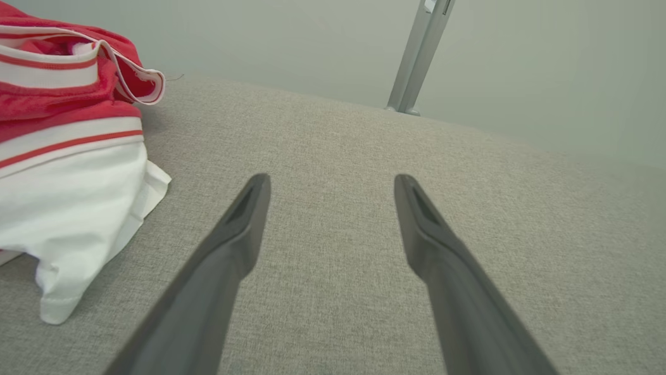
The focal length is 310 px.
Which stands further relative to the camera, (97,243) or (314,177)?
(314,177)

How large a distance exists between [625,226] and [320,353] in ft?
1.16

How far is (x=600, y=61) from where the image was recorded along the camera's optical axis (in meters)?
0.71

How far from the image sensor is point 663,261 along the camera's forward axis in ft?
0.98

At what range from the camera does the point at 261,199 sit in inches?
3.66

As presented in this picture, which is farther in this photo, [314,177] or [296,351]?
[314,177]

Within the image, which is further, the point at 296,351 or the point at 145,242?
the point at 145,242

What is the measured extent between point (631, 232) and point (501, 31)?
533 millimetres

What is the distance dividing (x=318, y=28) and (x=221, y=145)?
0.49 meters

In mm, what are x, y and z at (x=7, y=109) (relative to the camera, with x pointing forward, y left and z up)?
(145, 169, 40)

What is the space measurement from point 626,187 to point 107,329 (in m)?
0.57

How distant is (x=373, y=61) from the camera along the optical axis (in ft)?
2.34

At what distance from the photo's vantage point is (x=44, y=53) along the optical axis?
18.0cm

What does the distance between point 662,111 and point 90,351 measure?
3.960 feet

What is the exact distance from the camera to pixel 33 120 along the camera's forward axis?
0.16 m

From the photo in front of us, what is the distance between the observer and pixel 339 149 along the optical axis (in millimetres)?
331

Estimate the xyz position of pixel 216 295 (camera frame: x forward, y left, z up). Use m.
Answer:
(0.068, 0.025, -0.023)

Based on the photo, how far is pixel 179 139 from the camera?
29.4 cm

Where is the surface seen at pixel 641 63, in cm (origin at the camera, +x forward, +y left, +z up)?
(70.4, -74.1, 29.5)

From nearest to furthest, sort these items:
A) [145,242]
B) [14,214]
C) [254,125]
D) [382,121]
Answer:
1. [14,214]
2. [145,242]
3. [254,125]
4. [382,121]

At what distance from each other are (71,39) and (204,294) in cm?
24.2

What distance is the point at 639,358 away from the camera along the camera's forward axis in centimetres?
21.6

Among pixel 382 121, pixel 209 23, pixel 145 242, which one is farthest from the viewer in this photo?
pixel 209 23
